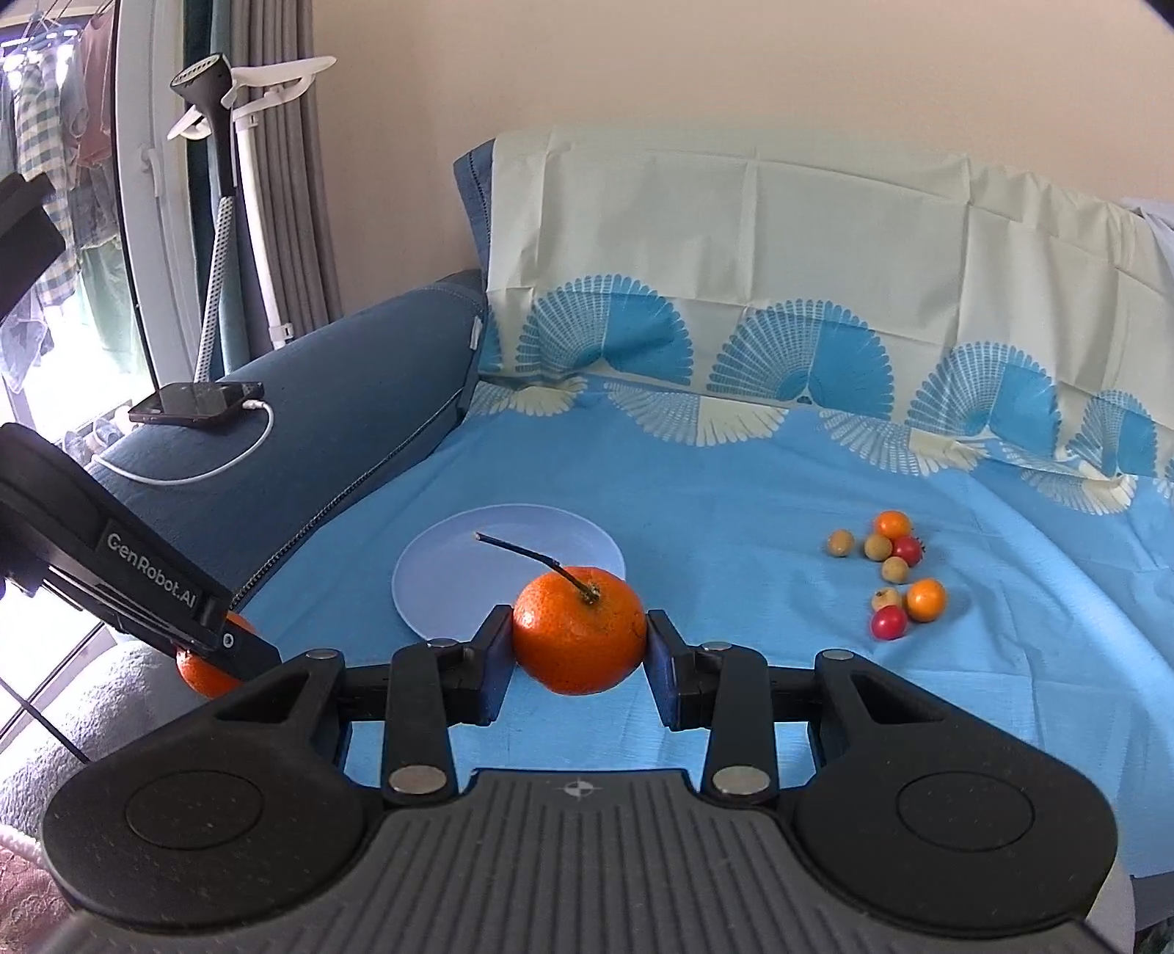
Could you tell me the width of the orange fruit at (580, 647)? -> 0.031m.
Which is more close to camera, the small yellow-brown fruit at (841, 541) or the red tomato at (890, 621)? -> The red tomato.
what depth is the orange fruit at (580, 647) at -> 0.118m.
